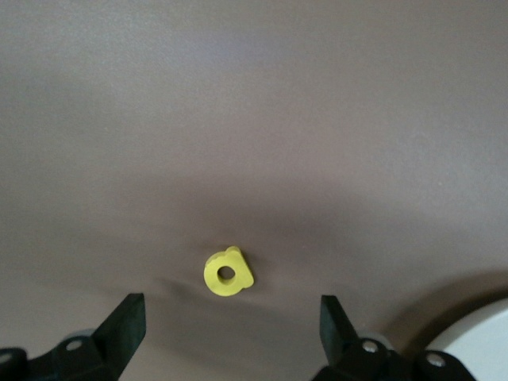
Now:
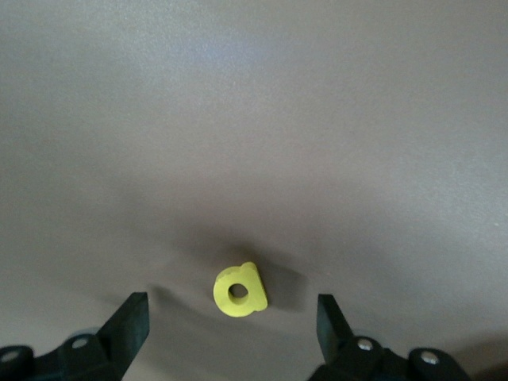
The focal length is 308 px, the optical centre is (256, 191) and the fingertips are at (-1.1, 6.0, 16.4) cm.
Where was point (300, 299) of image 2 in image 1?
[282, 273]
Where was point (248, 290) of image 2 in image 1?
[235, 270]
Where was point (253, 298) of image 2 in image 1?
[240, 277]
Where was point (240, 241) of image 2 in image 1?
[223, 229]
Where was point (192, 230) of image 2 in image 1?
[179, 225]
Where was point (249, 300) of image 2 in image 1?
[237, 279]
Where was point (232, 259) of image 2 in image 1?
[218, 246]
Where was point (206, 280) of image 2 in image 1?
[196, 266]
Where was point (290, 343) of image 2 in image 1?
[277, 315]
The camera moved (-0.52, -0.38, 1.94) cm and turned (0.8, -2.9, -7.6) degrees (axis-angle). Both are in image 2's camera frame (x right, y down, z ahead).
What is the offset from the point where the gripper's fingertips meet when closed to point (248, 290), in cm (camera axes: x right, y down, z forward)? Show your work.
Match in image 1: (235, 270)
Lens distortion: small
Corrected for the turn = (235, 270) rotated by (-0.8, 2.9, 7.6) degrees = (240, 272)
Disparity in y = 272 - 290 = -18 px
Pixels from centre = 272 - 191 = 81 px
Depth = (focal length * move down - pixels from centre * move ahead) / disparity = (308 * (-0.38) - 81 * 1.94) / (-18) = (-117.04 - 157.14) / (-18) = -274.18 / (-18) = 15.2 cm
Right of the camera = (x - centre x) * depth / focal length = (248 - 256) * 15.2 / 308 = -0.4 cm
Down from the camera = (y - centre y) * depth / focal length = (290 - 191) * 15.2 / 308 = 4.9 cm
From the fingertips = (right, down, depth) - fingertips = (-0.4, 4.9, 15.2) - (-1.1, 6.0, 16.4) = (0.7, -1.1, -1.2) cm
Would the fingertips close on that exact spot? maybe
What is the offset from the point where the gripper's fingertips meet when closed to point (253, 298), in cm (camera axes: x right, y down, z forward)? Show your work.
Match in image 1: (240, 277)
Lens distortion: small
Corrected for the turn = (240, 277) rotated by (-0.8, 2.9, 7.6) degrees = (244, 280)
Disparity in y = 280 - 298 = -18 px
Pixels from centre = 280 - 191 = 89 px
Depth = (focal length * move down - pixels from centre * move ahead) / disparity = (308 * (-0.38) - 89 * 1.94) / (-18) = (-117.04 - 172.66) / (-18) = -289.7 / (-18) = 16.1 cm
Right of the camera = (x - centre x) * depth / focal length = (253 - 256) * 16.1 / 308 = -0.2 cm
Down from the camera = (y - centre y) * depth / focal length = (298 - 191) * 16.1 / 308 = 5.6 cm
From the fingertips = (right, down, depth) - fingertips = (-0.2, 5.6, 16.1) - (-1.1, 6.0, 16.4) = (0.9, -0.4, -0.3) cm
Would the fingertips close on that exact spot? yes
